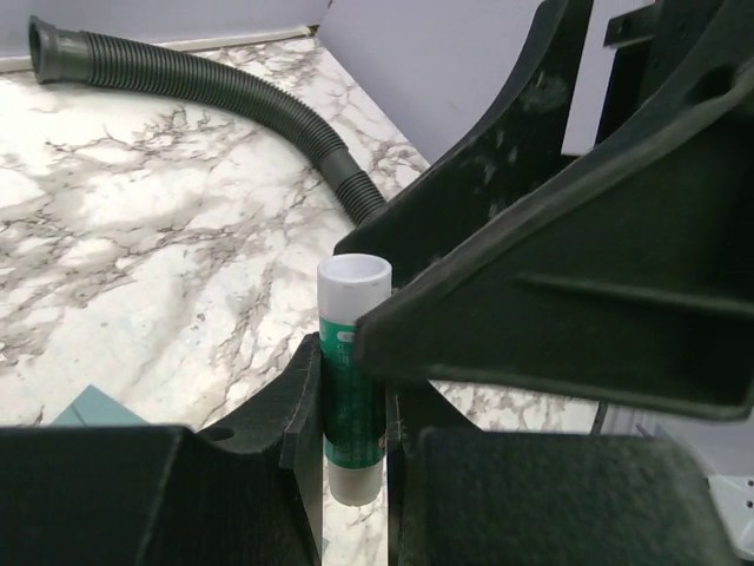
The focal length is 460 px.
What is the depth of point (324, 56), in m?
0.72
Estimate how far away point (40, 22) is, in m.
0.41
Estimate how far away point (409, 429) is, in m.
0.08
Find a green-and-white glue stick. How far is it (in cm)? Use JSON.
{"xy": [351, 383], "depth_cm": 12.1}
